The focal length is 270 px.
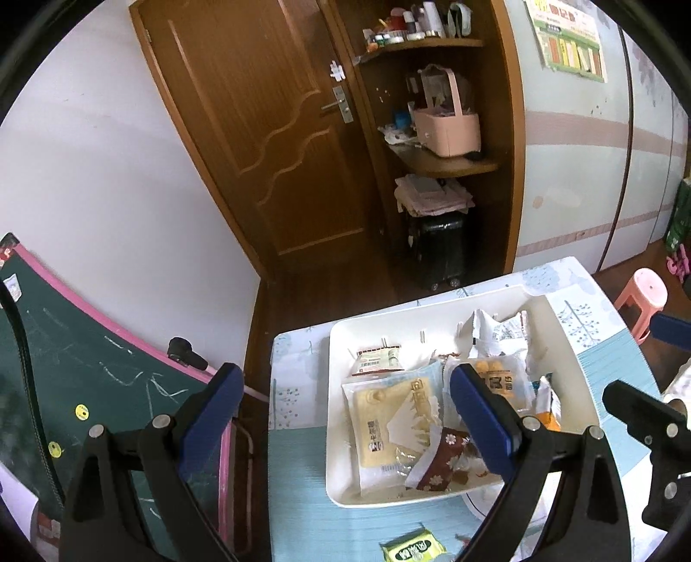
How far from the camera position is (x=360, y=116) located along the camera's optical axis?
3.375 feet

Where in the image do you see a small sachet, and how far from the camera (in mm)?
(378, 361), 355 mm

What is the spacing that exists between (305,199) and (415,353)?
115.7 cm

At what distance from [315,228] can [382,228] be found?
383 mm

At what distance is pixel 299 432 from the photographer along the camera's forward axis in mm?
354

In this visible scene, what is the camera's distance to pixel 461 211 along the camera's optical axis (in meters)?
1.009

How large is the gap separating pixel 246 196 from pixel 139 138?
26.85 inches

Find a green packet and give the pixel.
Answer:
[413,549]

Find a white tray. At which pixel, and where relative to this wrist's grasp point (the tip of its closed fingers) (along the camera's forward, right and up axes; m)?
(335,437), offset (0.139, -0.009, -0.128)

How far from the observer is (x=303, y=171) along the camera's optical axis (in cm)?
122.8

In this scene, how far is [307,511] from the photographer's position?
264 mm

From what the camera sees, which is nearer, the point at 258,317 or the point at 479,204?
the point at 479,204

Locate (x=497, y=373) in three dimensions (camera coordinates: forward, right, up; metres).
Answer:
(0.273, 0.187, -0.098)

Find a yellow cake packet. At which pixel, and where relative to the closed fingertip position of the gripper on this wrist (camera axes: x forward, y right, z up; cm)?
(385, 419), offset (14.8, 4.8, -11.1)

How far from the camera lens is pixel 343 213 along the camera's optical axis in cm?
141.7

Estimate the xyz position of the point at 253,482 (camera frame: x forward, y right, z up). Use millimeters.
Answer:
(839, -368, -772)

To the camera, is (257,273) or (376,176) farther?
(257,273)

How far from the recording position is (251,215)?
4.505 ft

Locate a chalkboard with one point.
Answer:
(87, 372)

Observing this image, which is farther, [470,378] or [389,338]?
[389,338]

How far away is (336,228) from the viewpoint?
4.859 feet

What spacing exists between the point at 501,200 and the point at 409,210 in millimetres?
400
